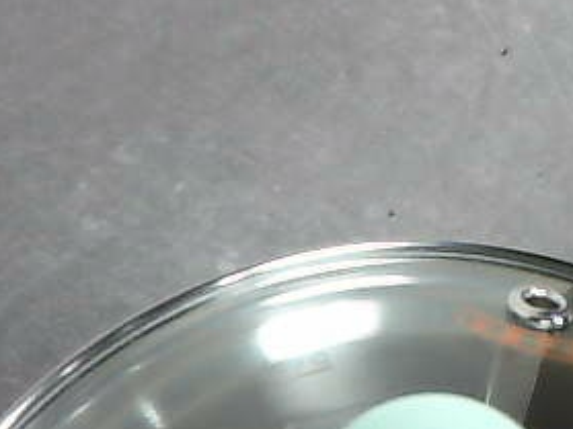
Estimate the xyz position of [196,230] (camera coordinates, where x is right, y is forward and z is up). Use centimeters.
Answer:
(-3.7, 39.9, -0.7)

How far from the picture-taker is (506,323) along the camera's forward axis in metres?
0.171

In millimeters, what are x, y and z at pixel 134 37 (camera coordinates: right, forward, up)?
(-76, 497, 90)

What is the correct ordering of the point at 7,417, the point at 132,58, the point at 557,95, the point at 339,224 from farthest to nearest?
the point at 132,58 > the point at 557,95 > the point at 339,224 > the point at 7,417

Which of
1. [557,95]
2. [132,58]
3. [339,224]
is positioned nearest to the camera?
[339,224]

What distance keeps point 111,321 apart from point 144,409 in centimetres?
20.4

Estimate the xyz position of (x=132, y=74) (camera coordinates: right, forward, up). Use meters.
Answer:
(-0.073, 0.475, 0.068)

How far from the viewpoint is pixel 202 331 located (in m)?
0.177

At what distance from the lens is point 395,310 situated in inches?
6.94

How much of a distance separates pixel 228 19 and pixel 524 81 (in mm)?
159

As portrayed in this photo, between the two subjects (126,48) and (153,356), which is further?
(126,48)

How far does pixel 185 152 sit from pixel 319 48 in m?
0.094

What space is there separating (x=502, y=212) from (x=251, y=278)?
22.8 cm

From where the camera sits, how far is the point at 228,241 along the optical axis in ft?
1.289

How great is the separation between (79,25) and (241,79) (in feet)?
0.324

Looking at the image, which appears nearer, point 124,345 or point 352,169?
point 124,345

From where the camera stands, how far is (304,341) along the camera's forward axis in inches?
6.93

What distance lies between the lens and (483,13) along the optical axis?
19.07 inches

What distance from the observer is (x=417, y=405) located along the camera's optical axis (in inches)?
4.30

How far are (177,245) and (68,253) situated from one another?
43mm

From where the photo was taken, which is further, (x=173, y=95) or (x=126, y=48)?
(x=126, y=48)

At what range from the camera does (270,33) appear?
0.489 meters

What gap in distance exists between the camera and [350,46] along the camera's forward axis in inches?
18.76
